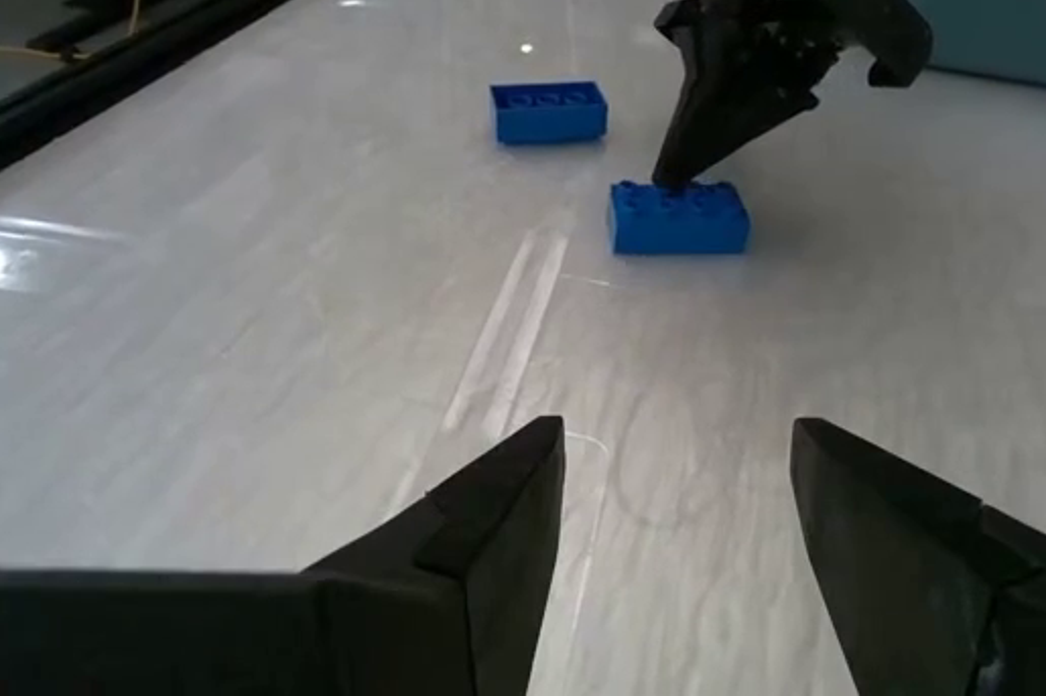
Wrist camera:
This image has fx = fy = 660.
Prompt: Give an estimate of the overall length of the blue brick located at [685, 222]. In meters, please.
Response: ~0.067 meters

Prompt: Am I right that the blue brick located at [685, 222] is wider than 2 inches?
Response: no

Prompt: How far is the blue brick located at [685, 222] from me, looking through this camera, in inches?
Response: ~12.2 inches

